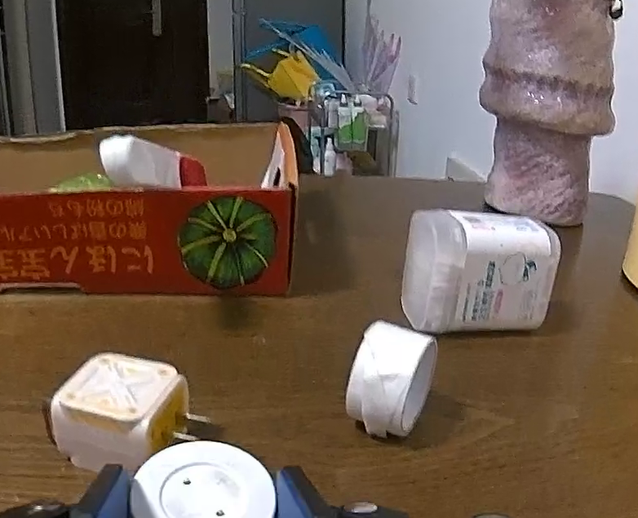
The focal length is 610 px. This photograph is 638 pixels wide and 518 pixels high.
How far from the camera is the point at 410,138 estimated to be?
1956 mm

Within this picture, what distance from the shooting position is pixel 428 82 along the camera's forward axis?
175.4cm

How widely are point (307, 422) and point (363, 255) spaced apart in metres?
0.21

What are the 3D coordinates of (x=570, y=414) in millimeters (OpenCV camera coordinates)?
(131, 74, 284)

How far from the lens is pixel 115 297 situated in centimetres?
36.8

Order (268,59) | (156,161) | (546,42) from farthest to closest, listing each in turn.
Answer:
(268,59) > (546,42) > (156,161)

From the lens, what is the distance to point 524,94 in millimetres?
528

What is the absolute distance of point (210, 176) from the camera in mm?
575

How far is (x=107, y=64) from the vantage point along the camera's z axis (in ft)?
14.62

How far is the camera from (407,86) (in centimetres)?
196.0

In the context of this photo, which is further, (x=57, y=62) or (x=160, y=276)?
(x=57, y=62)

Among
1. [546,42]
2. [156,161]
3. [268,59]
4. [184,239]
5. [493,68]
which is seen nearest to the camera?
[156,161]

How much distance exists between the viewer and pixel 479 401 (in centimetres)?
29.0

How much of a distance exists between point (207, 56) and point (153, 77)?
0.46 m

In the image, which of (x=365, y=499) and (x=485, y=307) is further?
(x=485, y=307)

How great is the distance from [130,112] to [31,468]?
188.60 inches

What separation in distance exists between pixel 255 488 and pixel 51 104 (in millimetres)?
4822

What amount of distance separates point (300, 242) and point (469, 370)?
0.20m

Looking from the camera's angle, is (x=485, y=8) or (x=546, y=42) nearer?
(x=546, y=42)

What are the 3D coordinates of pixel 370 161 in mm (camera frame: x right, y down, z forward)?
(190, -347, 2161)

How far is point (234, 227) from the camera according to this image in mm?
359

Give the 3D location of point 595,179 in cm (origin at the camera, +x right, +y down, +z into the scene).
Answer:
(45.1, -13.8, 90.8)

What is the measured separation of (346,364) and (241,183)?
0.31 m
